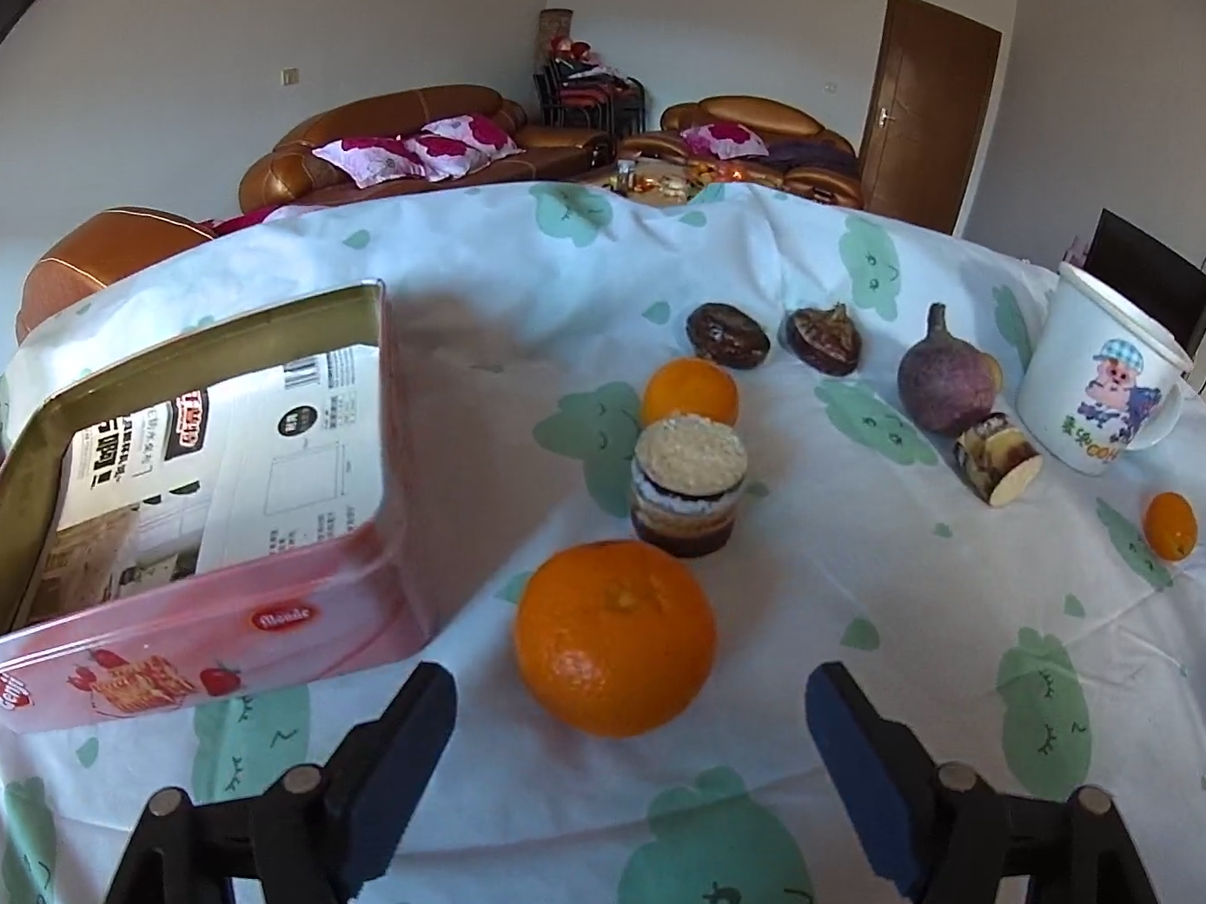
### In 'the large orange at (614, 633) is ___ the camera than the cut roll at (996, 465)', which phrase, farther from or closer to, would make the sentence wrong?
1) farther from
2) closer to
1

### From the camera's view, does putting your hand on the left side of the large orange at (614, 633) and pushing move the large orange at (614, 633) toward the purple fig-shaped fruit at (944, 385)?
1) yes
2) no
1

### Pushing the purple fig-shaped fruit at (944, 385) rightward: does that bring it nearer the image centre?
1) no
2) yes
1

### After rotating the image 360 degrees, does the large orange at (614, 633) appear to the left of the cut roll at (996, 465)?
1) yes
2) no
1

### Is a leftward sweep from the image centre the one that risks meeting the cut roll at (996, 465)?
1) yes
2) no
2

### Which side edge of the image is the open pink tin at (201, 629) not close to, right or left?
1) left
2) right
2

